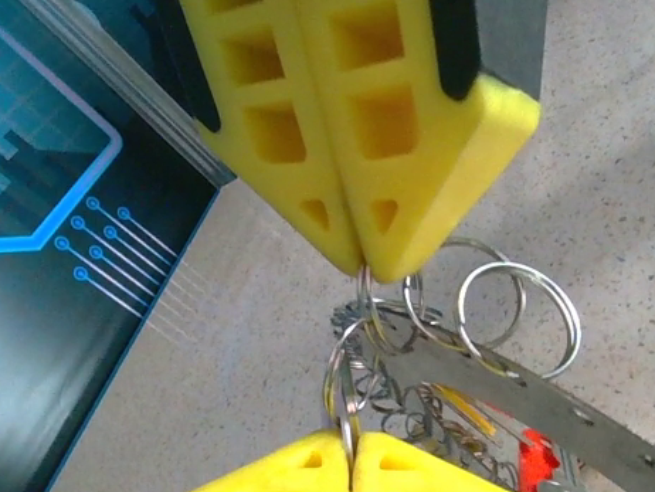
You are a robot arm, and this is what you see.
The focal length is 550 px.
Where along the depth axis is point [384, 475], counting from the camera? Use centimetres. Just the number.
7.3
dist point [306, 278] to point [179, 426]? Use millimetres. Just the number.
164
